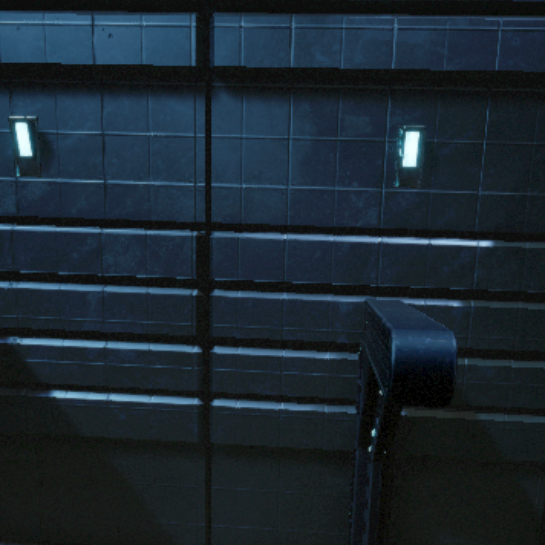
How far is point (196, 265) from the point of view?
26.8 ft

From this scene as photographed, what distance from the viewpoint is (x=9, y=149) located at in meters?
8.69

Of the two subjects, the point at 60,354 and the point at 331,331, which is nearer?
the point at 331,331

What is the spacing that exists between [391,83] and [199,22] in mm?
3015

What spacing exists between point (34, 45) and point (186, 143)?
104 inches

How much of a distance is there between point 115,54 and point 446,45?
4945mm

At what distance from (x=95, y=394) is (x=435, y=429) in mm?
5873

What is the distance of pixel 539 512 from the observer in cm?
777

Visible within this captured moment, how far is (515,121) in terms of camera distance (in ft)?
25.4

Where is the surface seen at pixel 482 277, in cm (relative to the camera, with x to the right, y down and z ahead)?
(333, 13, 763)

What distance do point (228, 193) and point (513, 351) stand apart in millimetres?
5270

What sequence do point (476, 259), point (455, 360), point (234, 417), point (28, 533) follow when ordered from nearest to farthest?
point (455, 360) → point (476, 259) → point (234, 417) → point (28, 533)

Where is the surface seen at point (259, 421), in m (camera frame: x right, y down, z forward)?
(-0.22, 2.58, 8.09)

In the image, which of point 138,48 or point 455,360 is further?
point 138,48

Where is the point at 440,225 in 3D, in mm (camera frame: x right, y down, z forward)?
(2693, -690, 7903)

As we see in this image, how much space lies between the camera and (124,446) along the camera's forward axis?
28.2ft

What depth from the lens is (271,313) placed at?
26.4ft

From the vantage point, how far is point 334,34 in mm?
7841

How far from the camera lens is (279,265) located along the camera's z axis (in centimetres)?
800

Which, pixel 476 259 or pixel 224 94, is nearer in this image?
pixel 476 259

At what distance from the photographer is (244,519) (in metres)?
8.39

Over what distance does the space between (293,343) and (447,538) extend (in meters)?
4.50

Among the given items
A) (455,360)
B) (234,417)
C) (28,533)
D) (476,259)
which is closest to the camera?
(455,360)
